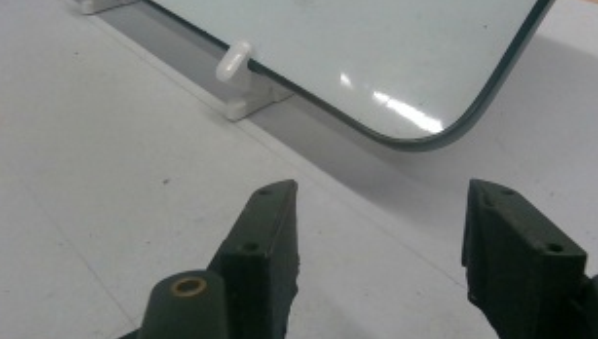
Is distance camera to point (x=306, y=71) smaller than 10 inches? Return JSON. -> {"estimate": true}
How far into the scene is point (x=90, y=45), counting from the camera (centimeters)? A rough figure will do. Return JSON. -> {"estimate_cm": 29}
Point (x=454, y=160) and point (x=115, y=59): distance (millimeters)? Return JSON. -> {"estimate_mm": 212}
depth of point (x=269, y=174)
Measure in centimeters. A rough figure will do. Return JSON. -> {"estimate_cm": 20}
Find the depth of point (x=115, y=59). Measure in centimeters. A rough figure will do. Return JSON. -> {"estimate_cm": 28}
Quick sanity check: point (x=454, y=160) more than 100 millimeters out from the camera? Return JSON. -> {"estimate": true}
